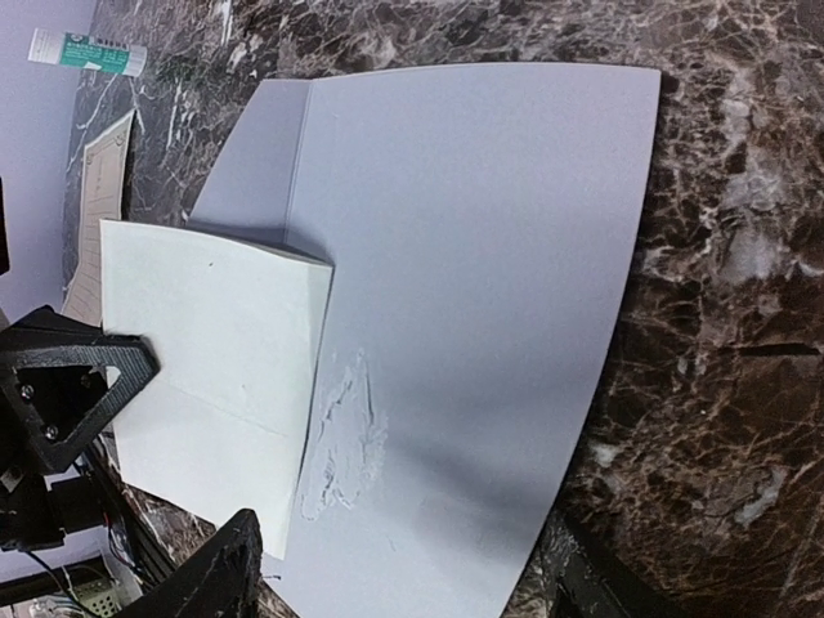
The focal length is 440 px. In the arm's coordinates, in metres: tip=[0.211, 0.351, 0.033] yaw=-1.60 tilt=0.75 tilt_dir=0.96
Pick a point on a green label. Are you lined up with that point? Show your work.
Green label: pixel (84, 52)
Going straight down, the gripper lands at: (451, 499)
Gap right in the picture: about -0.250 m
Gap up in the picture: about 0.221 m
Picture right, in the arm's axes = (cos(yaw), sin(yaw)) = (cos(-1.60), sin(-1.60)) = (-0.029, -1.000)
Picture up, in the arm's axes = (-sin(yaw), cos(yaw)) = (1.000, -0.029)
Move = gap right * picture right + gap up * picture up = -0.250 * (-0.029, -1.000) + 0.221 * (1.000, -0.029) = (0.228, 0.244) m
Target = tip + move = (0.211, 0.351) + (0.228, 0.244) = (0.439, 0.595) m
Length of the move = sqrt(0.228^2 + 0.244^2) = 0.334 m
Lined up (within 0.02 m)? 0.334 >= 0.02, so no
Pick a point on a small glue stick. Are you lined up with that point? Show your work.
Small glue stick: pixel (53, 48)
Going straight down, the gripper lands at: (451, 499)
Gap right in the picture: about -0.251 m
Gap up in the picture: about 0.221 m
Picture right, in the arm's axes = (cos(yaw), sin(yaw)) = (cos(-1.60), sin(-1.60)) = (-0.029, -1.000)
Picture up, in the arm's axes = (-sin(yaw), cos(yaw)) = (1.000, -0.029)
Move = gap right * picture right + gap up * picture up = -0.251 * (-0.029, -1.000) + 0.221 * (1.000, -0.029) = (0.228, 0.245) m
Target = tip + move = (0.211, 0.351) + (0.228, 0.245) = (0.439, 0.596) m
Length of the move = sqrt(0.228^2 + 0.245^2) = 0.335 m
Lined up (within 0.02 m)? 0.335 >= 0.02, so no
